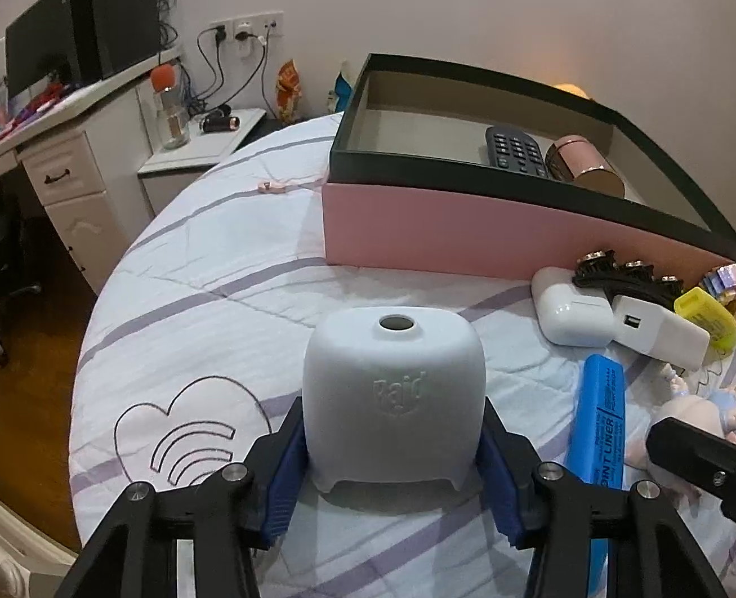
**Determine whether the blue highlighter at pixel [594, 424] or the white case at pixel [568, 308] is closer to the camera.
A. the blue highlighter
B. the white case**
A

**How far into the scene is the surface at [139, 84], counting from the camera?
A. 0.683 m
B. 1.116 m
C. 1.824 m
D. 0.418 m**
A

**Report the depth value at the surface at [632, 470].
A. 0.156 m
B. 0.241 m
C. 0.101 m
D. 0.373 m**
C

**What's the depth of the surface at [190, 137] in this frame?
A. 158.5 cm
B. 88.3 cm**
B

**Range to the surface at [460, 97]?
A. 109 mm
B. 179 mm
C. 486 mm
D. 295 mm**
D

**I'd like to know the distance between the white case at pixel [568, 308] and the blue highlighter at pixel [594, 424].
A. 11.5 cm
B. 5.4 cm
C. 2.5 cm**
B

